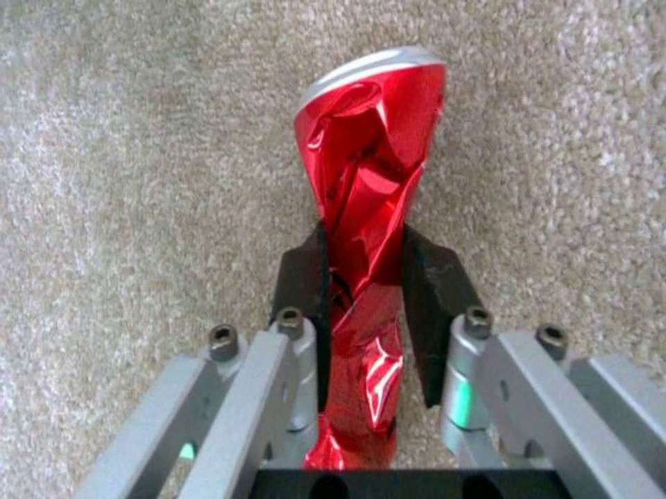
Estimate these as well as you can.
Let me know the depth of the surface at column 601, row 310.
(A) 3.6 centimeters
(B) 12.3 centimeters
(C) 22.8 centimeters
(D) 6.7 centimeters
B
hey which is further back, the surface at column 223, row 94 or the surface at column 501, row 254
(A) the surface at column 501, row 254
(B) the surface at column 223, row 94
B
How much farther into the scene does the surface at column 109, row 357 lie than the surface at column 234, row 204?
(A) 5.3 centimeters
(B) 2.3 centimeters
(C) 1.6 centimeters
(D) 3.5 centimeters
D
